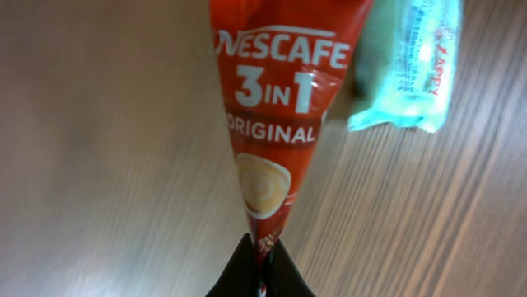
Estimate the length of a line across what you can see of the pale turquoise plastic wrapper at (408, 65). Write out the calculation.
Physical size ≈ 6.7 cm
Opposite edges: (356, 60), (455, 71)
Apparent size = √((455 − 356)² + (71 − 60)²) = 100 px
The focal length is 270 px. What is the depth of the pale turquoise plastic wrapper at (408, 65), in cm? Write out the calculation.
Depth = focal length × physical size ÷ apparent size = 270 × 6.7 ÷ 100 = 18.1 cm
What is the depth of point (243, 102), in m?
0.07
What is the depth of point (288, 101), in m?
0.07
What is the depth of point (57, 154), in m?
0.16
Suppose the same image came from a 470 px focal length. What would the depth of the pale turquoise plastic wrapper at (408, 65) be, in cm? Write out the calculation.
Depth = focal length × physical size ÷ apparent size = 470 × 6.7 ÷ 100 = 31.5 cm
